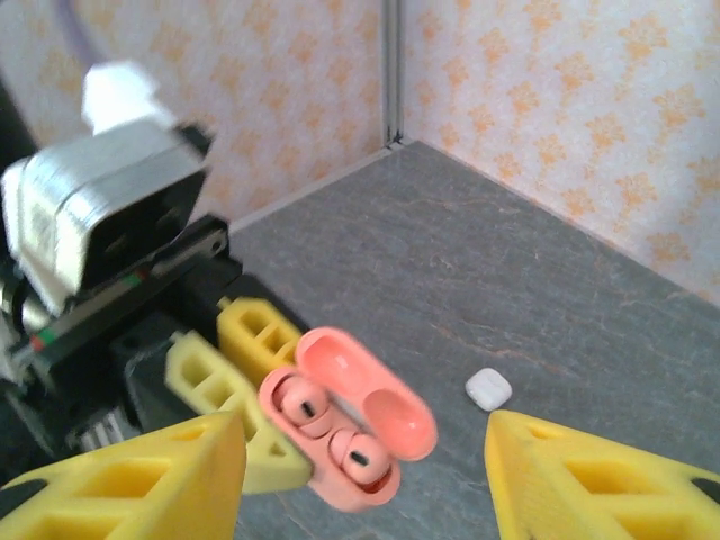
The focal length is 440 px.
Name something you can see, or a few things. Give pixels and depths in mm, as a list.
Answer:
- grey table (540, 293): 626 mm
- small white pebble-like case (488, 388): 507 mm

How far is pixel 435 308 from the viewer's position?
2.021ft

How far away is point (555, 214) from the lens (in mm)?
741

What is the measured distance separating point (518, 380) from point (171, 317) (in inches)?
18.50

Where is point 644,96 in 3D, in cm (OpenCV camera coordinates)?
(35.8, -21.8, 55.8)

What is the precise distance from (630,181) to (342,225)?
0.44 metres

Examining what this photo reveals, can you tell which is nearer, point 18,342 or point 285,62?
point 18,342

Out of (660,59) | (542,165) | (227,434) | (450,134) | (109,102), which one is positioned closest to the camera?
(227,434)

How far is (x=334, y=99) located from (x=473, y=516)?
2.376 ft

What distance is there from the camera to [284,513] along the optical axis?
1.462 feet

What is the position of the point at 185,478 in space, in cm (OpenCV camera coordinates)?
(-2.7, 3.2, 6.5)

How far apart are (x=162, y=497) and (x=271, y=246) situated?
0.68 metres

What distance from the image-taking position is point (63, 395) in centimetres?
14.7

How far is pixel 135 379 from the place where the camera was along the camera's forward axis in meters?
0.14

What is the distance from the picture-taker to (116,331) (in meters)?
0.15

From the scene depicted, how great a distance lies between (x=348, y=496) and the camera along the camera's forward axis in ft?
0.49

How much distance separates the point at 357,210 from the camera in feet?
2.55

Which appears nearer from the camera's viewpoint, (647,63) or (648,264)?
(647,63)
